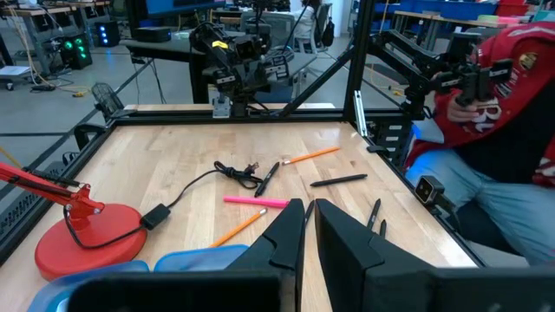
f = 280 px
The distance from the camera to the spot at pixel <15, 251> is 43 cm.
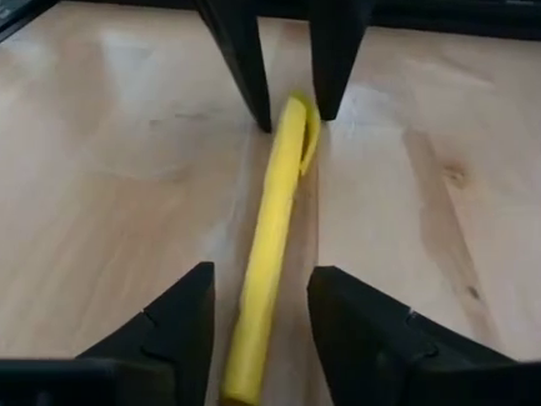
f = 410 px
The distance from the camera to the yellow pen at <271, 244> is 10 cm.
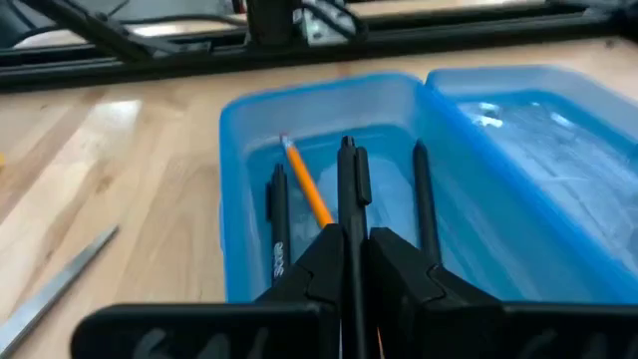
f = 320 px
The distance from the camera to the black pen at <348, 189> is 11 cm.
